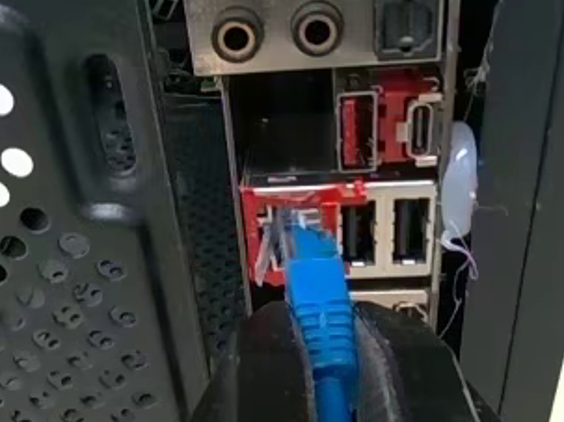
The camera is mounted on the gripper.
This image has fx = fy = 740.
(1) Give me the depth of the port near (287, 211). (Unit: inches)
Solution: 4.8
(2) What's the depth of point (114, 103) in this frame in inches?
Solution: 4.5
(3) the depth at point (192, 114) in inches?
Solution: 4.6
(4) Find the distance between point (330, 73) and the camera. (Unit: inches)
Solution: 4.8
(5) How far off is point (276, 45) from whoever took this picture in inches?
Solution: 4.3
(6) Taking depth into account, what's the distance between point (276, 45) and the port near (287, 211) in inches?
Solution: 1.1
